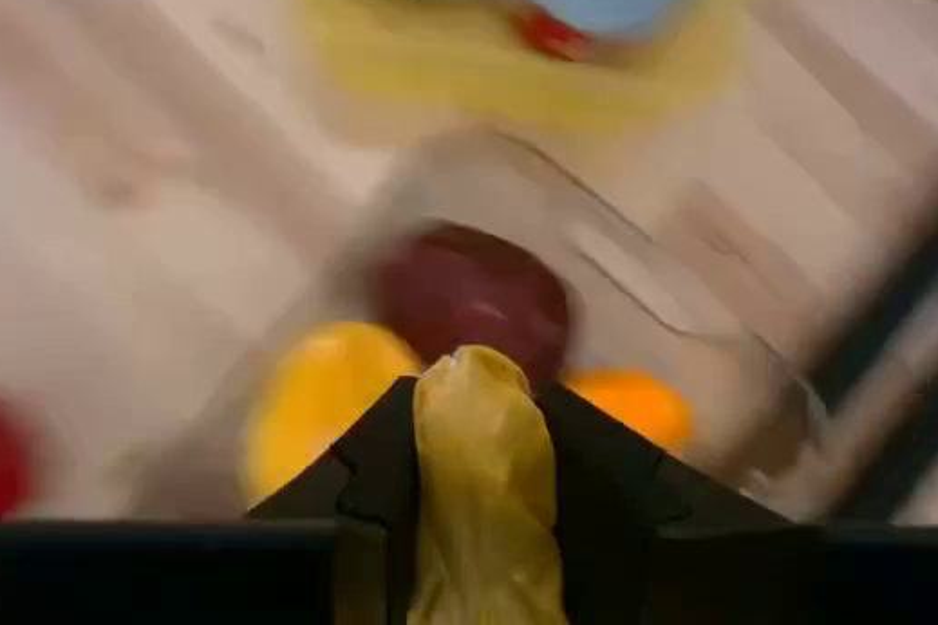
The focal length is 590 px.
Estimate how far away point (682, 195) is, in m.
0.303
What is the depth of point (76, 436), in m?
0.268
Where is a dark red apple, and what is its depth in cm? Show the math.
Position in the image: (467, 291)
Opposite edges: (369, 280), (570, 315)
Apparent span = sqrt((570 - 369)^2 + (315 - 280)^2) = 204 px
True span ≈ 8.5 cm
Distance from the camera = focal length * true span / apparent span = 590 * 8.5 / 204 = 24.6 cm
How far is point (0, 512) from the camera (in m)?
0.219
